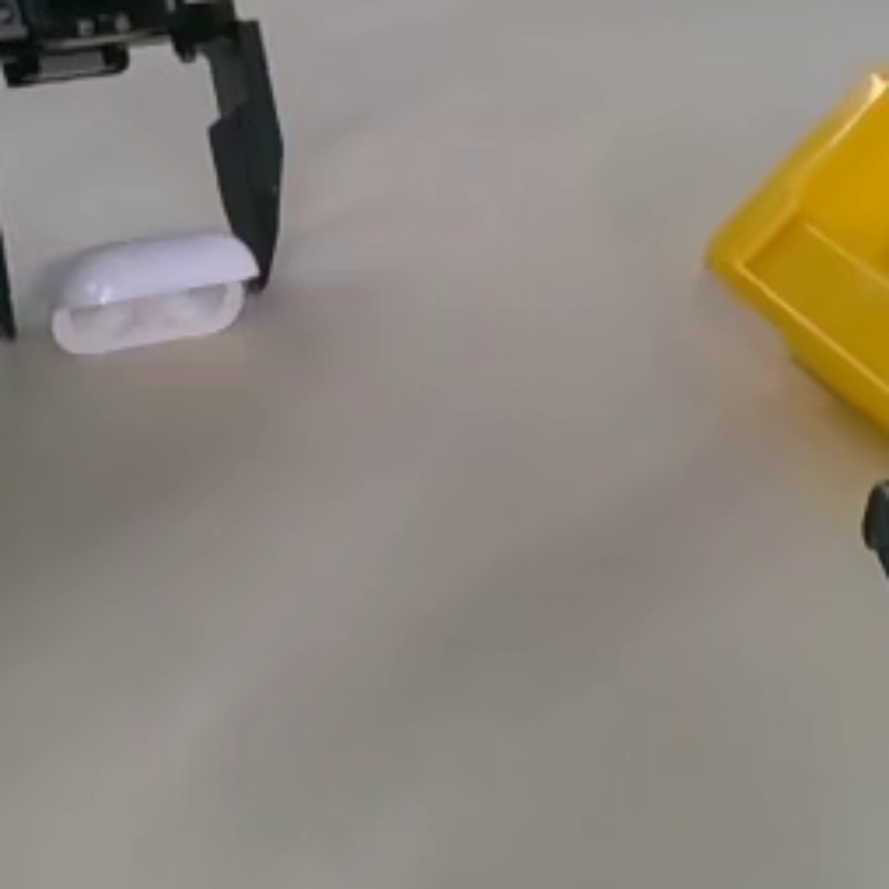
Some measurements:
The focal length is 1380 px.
Prompt: Give your best guess for how wide the case located at x=155, y=285 is. Roughly is fine.
Response: My estimate is 3 cm.

Prompt: Please tell me how long the case located at x=155, y=285 is. Roughly is fine.
Response: I make the case located at x=155, y=285 about 6 cm.

